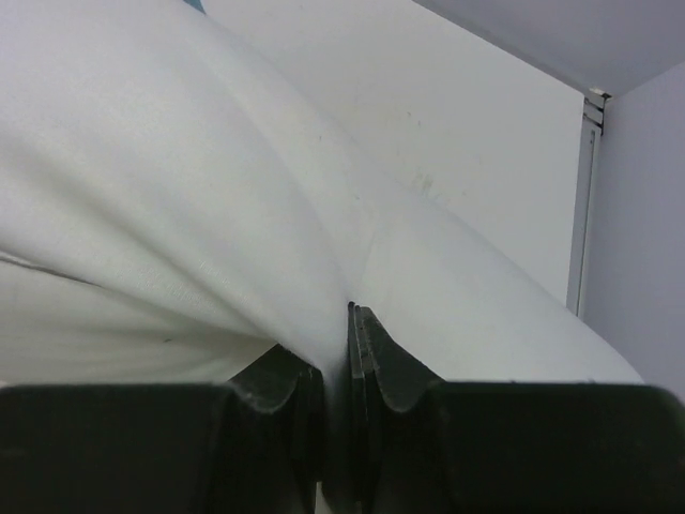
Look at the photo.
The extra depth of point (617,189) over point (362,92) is 4.7 inches.
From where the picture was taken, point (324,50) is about 19.6 inches away.
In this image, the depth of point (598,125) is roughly 26.2 inches.
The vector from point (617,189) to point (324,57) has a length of 18.5 inches.
